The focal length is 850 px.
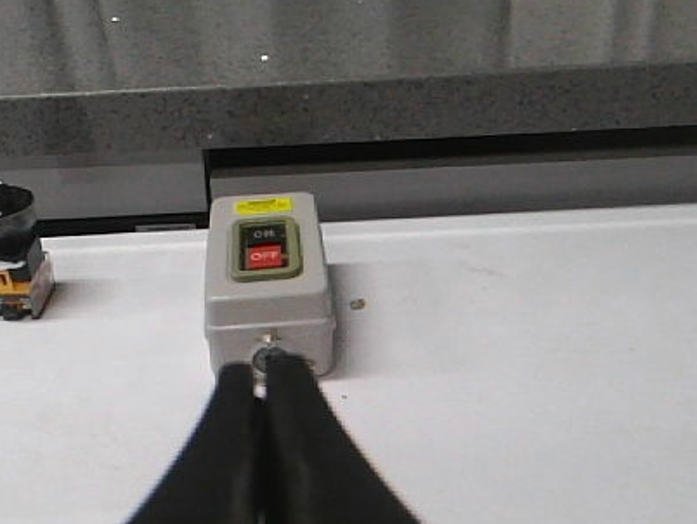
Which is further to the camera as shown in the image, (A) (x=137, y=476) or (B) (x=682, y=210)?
(B) (x=682, y=210)

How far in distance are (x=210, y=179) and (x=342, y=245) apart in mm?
92

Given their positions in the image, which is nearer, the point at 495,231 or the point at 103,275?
the point at 103,275

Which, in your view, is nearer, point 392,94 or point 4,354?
point 4,354

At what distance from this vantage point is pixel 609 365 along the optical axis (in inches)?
16.28

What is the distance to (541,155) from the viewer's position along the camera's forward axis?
53.0cm

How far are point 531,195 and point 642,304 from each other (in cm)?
11.2

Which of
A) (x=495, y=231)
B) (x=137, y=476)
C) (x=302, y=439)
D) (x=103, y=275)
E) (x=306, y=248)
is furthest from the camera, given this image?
(x=495, y=231)

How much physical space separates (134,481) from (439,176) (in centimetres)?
27.0

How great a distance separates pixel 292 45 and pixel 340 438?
477 millimetres

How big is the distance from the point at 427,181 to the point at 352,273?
8.7 cm

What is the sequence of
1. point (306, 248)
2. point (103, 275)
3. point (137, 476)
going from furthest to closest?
point (103, 275), point (306, 248), point (137, 476)

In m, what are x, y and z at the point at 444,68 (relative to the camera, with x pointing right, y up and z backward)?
(0.056, 0.112, -0.494)

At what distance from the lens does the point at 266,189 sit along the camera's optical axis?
1.733 feet

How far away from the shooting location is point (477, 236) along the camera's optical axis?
0.52 m

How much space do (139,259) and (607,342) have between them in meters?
0.26

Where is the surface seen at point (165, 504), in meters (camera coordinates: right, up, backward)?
(-0.017, -0.022, -0.078)

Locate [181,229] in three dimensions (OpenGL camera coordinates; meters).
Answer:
(-0.106, 0.020, -0.535)

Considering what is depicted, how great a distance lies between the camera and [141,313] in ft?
1.48

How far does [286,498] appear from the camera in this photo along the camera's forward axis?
0.09 metres

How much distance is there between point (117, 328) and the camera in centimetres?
43.8

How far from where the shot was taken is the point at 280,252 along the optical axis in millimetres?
401

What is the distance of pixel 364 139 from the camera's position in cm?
49.6
